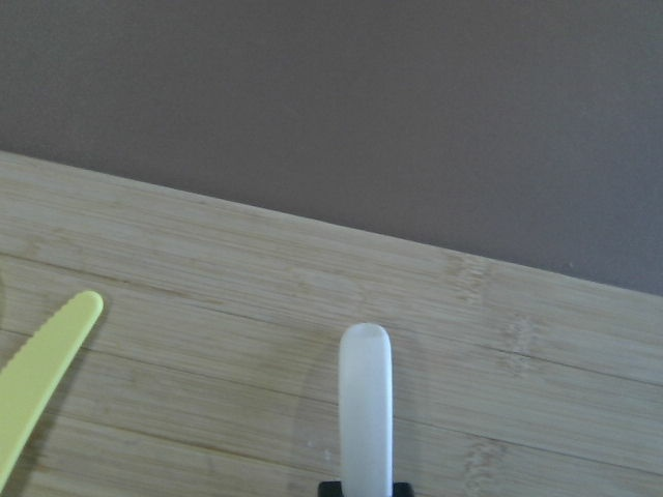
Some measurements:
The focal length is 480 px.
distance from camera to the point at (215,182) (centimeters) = 19.8
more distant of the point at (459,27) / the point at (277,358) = point at (459,27)
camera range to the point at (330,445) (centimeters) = 16.3
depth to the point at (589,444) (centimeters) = 16.7
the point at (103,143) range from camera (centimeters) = 20.0
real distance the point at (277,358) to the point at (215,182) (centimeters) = 7.8
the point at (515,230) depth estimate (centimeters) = 20.0
